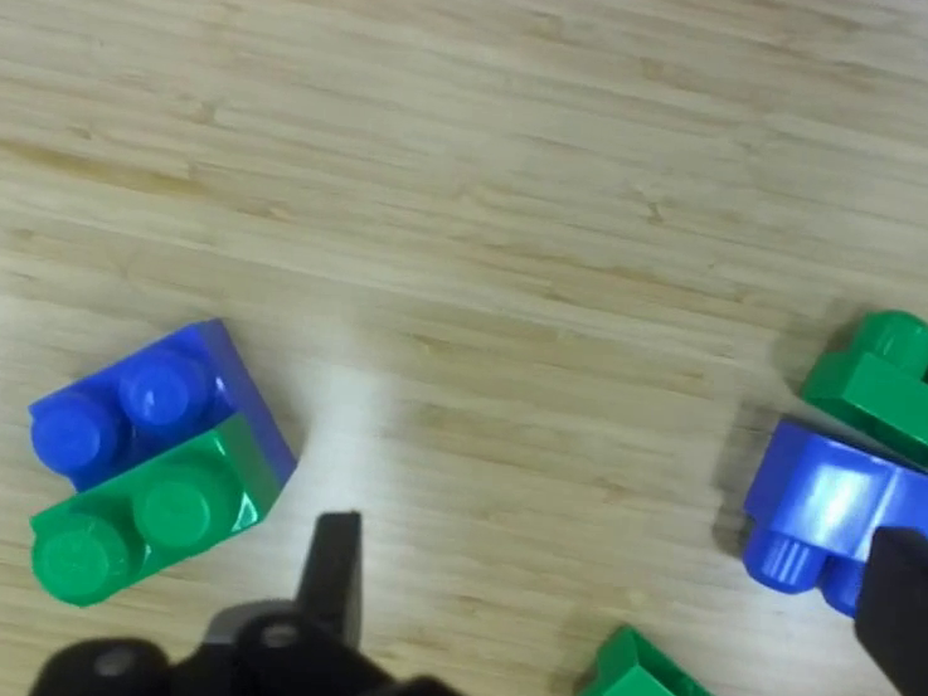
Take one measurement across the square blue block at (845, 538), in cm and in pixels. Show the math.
Physical size: about 5.5 cm
Opposite edges: (823, 597), (877, 457)
Size in the image = sqrt((877 - 823)^2 + (597 - 457)^2) = 150 px
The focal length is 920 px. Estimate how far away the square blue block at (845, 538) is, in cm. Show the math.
Distance from the camera = focal length * physical size / size in the image = 920 * 5.5 / 150 = 33.7 cm
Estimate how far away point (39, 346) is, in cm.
33.4
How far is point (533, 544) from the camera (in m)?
0.35
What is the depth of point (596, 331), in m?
0.34
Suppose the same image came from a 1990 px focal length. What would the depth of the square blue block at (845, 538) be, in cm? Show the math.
Distance from the camera = focal length * physical size / size in the image = 1990 * 5.5 / 150 = 73.0 cm
